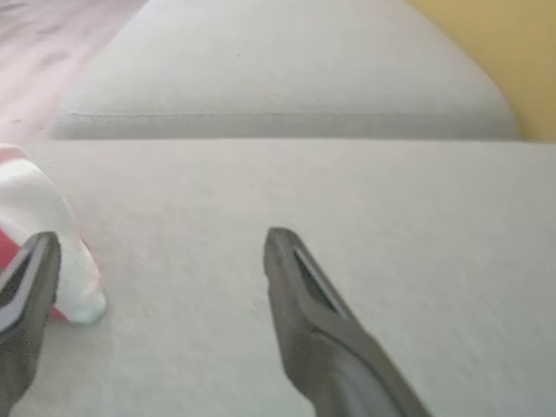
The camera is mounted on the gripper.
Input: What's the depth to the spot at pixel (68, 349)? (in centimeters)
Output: 20.9
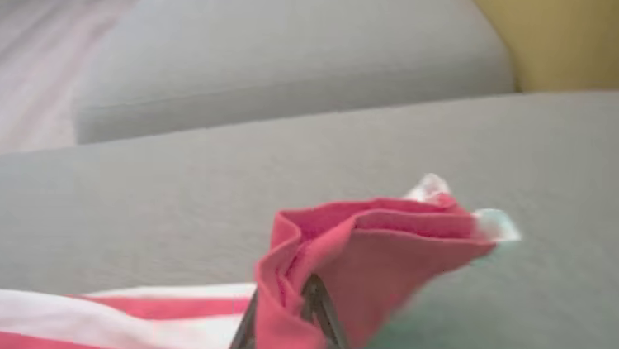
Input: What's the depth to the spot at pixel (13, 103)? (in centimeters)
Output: 134.4
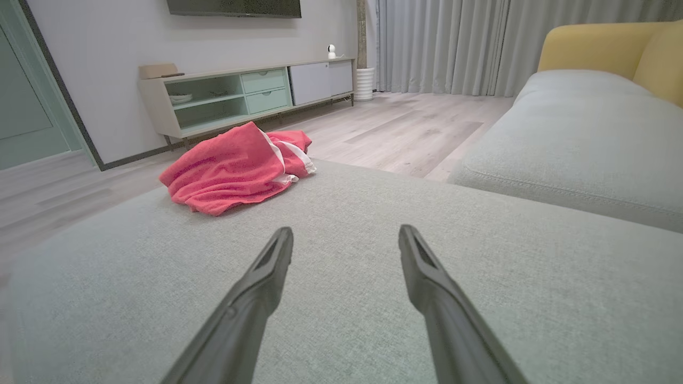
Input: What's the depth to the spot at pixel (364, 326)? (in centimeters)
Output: 18.5
